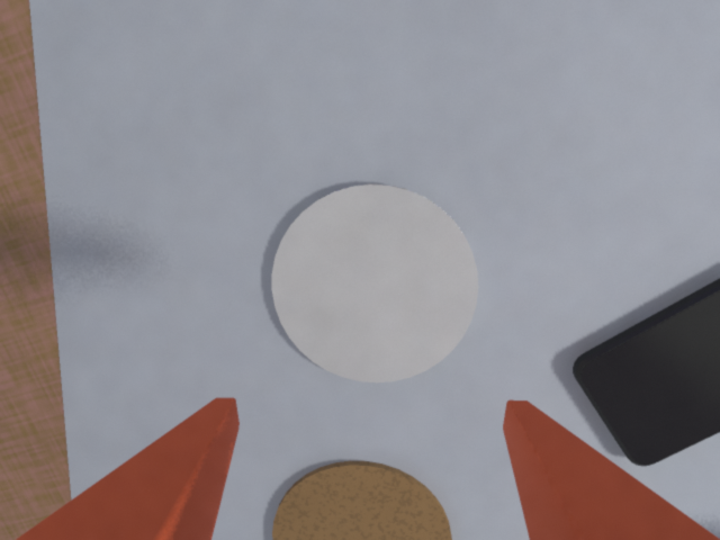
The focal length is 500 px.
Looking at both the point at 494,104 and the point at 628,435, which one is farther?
the point at 628,435

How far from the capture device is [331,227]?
0.238m

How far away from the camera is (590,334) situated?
0.808ft

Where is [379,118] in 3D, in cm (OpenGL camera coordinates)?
(0.9, 6.9, -22.8)

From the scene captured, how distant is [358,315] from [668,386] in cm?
15.4

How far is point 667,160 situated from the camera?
22.2 centimetres

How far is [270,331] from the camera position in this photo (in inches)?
10.21

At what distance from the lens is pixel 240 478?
0.285m

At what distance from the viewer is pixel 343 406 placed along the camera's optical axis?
0.267 metres

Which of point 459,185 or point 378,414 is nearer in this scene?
point 459,185

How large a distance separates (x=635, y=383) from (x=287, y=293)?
0.576 feet

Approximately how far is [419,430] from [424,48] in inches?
7.46

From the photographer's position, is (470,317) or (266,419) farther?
(266,419)

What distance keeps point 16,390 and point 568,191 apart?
0.313 m

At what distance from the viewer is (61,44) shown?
230 mm

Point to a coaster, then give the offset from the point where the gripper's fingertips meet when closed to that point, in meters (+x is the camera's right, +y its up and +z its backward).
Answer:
(375, 282), offset (0.004, 0.037, -0.093)

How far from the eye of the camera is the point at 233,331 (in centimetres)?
26.1

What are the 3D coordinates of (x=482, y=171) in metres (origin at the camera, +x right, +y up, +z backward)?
(0.056, 0.045, -0.230)
